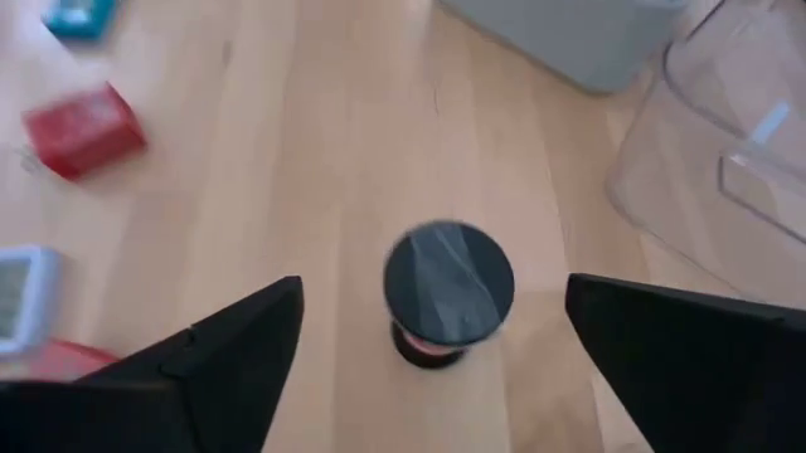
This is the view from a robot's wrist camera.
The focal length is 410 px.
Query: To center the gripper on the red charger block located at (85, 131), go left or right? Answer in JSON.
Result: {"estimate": "left"}
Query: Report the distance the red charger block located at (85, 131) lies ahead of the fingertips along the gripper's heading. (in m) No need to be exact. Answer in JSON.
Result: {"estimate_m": 0.17}
